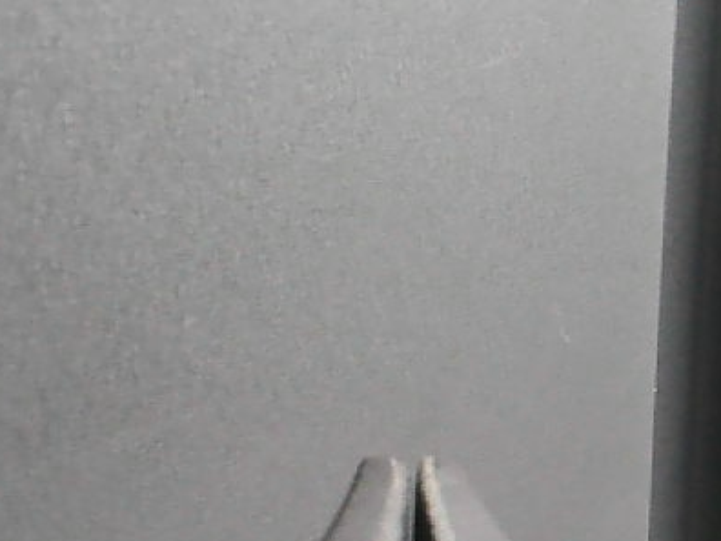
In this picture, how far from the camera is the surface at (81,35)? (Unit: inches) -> 6.1 inches
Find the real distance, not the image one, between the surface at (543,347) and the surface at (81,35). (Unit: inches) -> 5.4 inches
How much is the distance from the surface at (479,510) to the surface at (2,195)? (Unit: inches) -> 3.8 inches
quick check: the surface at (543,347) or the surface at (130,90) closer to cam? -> The surface at (130,90)
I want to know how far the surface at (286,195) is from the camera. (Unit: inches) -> 7.2 inches
